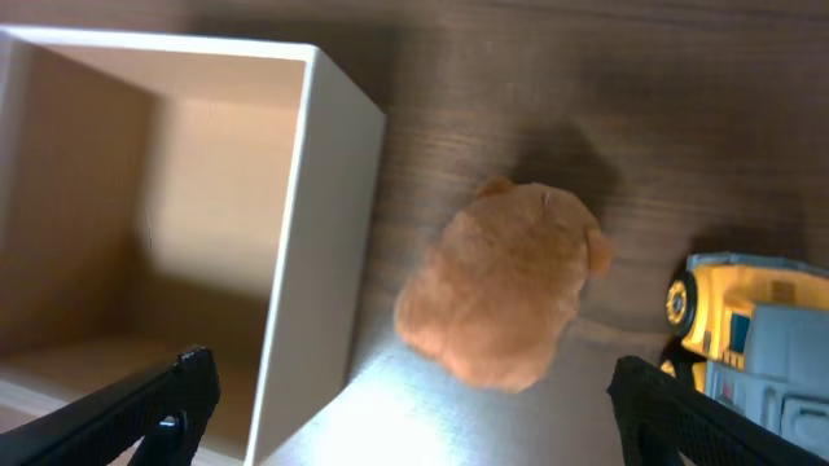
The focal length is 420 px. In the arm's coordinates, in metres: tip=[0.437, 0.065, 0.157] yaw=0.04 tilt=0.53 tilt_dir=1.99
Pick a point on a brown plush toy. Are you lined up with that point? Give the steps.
Brown plush toy: at (499, 298)
Going straight down, the gripper lands at: (454, 324)
Error right in the image ≈ 0.020 m
Error up in the image ≈ 0.012 m
Image right, in the arm's axes = (cos(yaw), sin(yaw)) = (cos(0.04), sin(0.04)) = (0.999, 0.040)
Image up, in the arm's axes = (-sin(yaw), cos(yaw)) = (-0.040, 0.999)
Move = error right * image right + error up * image up = 0.020 * (0.999, 0.040) + 0.012 * (-0.040, 0.999) = (0.019, 0.013) m
New position = tip + move = (0.437, 0.065) + (0.019, 0.013) = (0.456, 0.078) m
Length of the move = sqrt(0.019^2 + 0.013^2) = 0.023 m
Lined up (within 0.02 m)? 0.023 >= 0.02, so no
